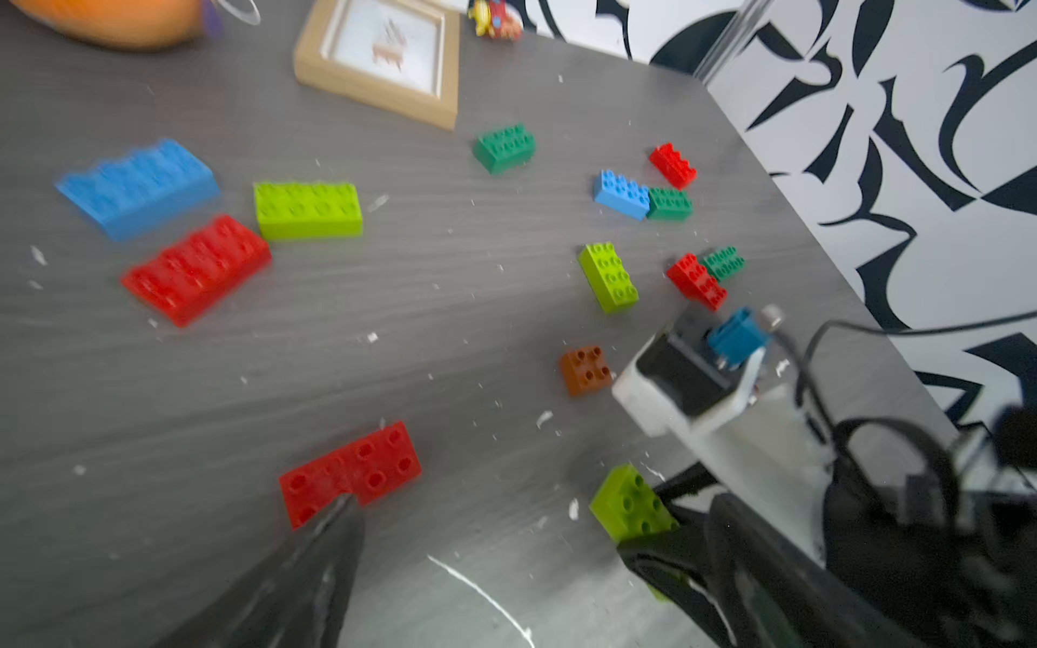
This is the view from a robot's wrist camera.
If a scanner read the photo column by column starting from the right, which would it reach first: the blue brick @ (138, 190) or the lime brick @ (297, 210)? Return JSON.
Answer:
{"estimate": "the lime brick"}
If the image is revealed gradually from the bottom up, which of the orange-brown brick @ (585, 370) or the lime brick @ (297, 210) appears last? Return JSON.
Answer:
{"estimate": "the lime brick"}
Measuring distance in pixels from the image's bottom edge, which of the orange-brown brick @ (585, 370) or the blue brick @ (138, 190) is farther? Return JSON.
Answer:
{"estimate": "the blue brick"}
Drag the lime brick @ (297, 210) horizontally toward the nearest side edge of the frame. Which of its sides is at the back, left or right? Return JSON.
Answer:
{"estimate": "right"}
